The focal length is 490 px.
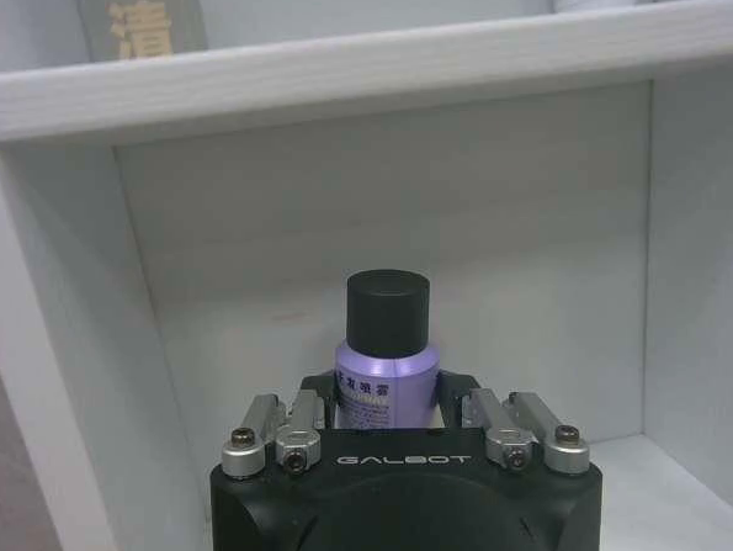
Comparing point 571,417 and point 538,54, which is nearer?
point 538,54

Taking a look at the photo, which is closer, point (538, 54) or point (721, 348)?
point (538, 54)

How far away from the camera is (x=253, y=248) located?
229mm

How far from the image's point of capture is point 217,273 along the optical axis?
0.230 meters

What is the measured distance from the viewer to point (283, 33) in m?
0.212

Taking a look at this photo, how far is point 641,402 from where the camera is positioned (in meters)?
0.279

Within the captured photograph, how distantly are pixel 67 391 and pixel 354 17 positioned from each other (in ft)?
0.600

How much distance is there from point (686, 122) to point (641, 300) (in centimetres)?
9.4

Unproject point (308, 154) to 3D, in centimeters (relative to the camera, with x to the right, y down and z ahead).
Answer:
(-2.6, -5.5, 22.2)

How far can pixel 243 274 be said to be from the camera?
0.760 ft

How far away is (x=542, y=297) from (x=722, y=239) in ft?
0.267

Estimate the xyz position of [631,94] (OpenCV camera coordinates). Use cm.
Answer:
(12.9, -8.8, 23.6)

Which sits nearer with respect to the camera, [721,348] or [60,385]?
[60,385]

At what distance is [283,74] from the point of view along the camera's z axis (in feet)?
0.429

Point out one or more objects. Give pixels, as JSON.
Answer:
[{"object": "lilac black-capped bottle", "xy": [386, 354]}]

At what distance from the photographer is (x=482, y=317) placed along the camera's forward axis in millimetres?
253

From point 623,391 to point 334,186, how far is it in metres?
0.200

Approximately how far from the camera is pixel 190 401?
244mm
